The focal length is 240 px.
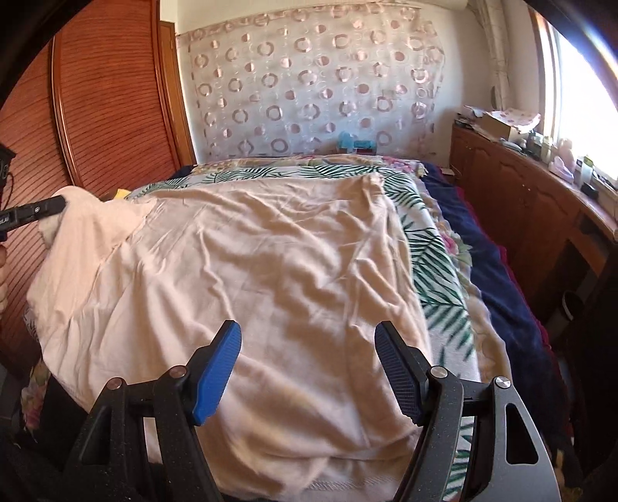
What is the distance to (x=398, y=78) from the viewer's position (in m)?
1.30

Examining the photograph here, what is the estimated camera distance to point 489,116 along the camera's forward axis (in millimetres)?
976

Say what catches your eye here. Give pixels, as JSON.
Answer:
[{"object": "wooden wardrobe", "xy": [97, 116]}]

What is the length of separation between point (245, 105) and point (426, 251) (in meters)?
2.02

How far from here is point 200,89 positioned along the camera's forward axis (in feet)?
4.95

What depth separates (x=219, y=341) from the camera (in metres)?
0.09

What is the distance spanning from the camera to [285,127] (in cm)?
173.7

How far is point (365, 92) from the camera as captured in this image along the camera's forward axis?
1.45 m

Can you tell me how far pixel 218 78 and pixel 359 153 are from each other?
1353 millimetres

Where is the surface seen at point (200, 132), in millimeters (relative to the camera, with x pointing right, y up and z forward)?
(-1001, 1201, 1800)

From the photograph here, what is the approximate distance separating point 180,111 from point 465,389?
2.32 metres

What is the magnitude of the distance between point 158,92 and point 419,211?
4.577 ft

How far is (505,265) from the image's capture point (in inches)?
21.63

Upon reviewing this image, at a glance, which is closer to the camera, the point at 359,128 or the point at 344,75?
the point at 344,75

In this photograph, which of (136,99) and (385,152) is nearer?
(136,99)

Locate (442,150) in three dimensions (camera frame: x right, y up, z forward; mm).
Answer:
(1105, 930, 1589)

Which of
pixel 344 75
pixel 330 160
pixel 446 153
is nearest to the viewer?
pixel 330 160

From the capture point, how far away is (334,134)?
1733mm
